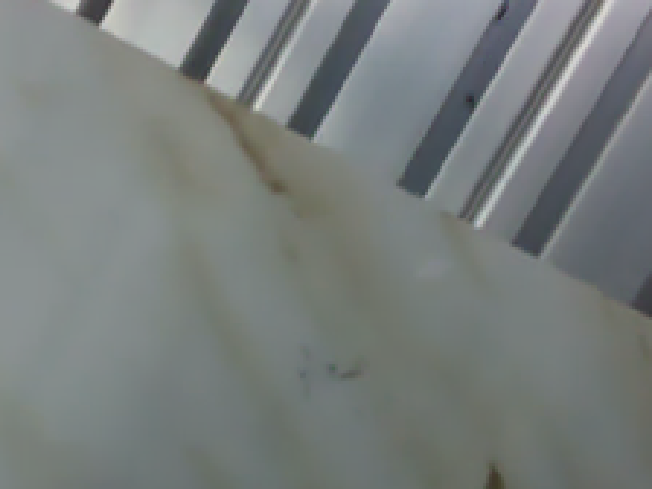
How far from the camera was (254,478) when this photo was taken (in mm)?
422

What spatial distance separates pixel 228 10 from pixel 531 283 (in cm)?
12.8

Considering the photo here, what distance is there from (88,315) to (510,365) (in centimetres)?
13.5

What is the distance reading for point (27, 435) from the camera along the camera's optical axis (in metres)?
0.42

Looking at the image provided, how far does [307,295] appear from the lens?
42.0cm

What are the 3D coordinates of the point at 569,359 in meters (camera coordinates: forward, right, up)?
(0.416, 0.074, -0.035)

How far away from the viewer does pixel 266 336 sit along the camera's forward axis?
42.1 centimetres

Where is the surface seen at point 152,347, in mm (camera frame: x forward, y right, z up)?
(423, -56, -34)

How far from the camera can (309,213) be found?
0.42m

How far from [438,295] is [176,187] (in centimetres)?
8.9

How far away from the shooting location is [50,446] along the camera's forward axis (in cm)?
42.5

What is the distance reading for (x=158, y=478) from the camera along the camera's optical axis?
423mm

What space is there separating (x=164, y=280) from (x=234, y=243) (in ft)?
0.09

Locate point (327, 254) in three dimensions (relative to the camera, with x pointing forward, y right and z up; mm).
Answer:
(419, 0, -3)

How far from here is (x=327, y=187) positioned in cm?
41.9

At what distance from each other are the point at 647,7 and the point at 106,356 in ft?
0.65

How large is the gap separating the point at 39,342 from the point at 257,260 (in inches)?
3.04

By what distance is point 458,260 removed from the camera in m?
0.42
